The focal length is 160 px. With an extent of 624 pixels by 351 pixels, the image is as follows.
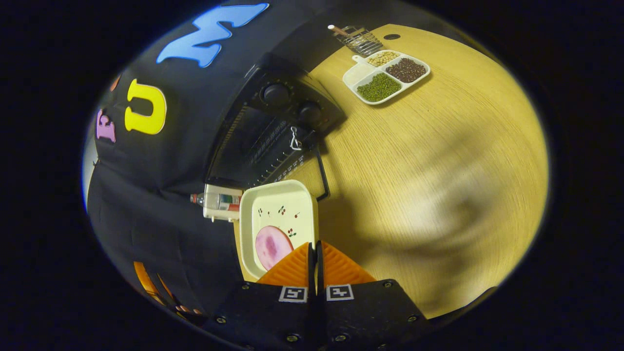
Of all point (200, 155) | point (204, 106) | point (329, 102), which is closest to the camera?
point (329, 102)

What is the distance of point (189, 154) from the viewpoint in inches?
24.44

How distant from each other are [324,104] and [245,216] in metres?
0.217

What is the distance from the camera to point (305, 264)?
0.098 metres

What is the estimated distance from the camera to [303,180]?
27.8cm

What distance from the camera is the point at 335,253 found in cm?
11.1

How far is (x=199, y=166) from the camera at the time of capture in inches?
28.03

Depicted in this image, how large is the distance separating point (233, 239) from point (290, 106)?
2.970 ft

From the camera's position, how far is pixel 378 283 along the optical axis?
0.200ft

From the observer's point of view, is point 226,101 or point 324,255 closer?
point 324,255

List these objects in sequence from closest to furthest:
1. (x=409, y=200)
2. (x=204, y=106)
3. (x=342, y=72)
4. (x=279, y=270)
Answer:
(x=279, y=270), (x=409, y=200), (x=342, y=72), (x=204, y=106)

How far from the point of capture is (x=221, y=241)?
0.796 metres

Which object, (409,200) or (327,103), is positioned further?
(327,103)

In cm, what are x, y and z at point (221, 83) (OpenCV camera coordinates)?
(-36.9, -43.7, 43.0)

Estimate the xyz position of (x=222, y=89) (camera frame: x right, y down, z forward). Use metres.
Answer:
(-0.376, -0.418, 0.458)

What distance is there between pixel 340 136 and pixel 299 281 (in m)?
0.227

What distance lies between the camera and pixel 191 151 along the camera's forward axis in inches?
24.19

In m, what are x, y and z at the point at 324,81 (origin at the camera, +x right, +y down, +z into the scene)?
(0.028, -0.276, 0.319)

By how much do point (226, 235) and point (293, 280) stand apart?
0.931 metres

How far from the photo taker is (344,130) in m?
0.236

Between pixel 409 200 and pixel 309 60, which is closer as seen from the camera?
pixel 409 200

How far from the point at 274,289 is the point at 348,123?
25.3 cm

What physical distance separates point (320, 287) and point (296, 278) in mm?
17
